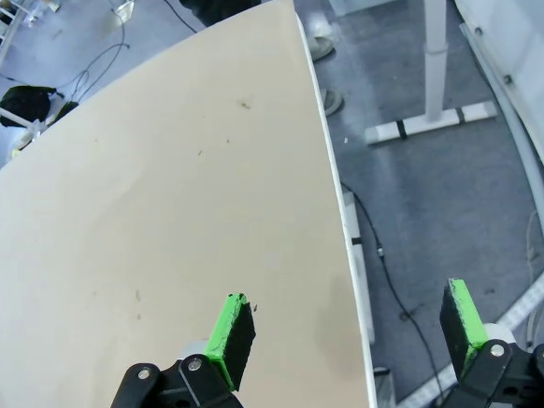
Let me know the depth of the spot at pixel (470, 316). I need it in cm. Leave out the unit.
9.7

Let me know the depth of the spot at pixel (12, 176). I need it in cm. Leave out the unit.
55.1

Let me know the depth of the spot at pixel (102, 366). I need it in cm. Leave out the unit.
33.0

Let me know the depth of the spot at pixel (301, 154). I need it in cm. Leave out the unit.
31.9

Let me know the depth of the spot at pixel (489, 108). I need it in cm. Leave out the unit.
116.5

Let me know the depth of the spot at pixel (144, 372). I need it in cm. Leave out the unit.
8.7

